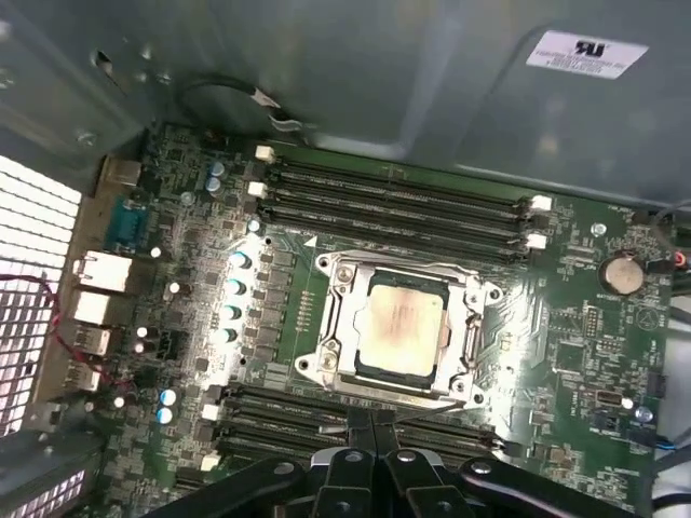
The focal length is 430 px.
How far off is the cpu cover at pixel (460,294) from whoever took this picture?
22.6 cm

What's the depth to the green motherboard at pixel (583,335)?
22.9 cm

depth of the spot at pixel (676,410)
23.7 cm

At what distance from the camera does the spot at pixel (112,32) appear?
15.6 cm

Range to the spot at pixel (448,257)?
23.4 cm

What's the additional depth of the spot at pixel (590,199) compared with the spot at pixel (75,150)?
6.2 cm

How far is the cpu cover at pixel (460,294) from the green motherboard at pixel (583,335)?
7.1 cm

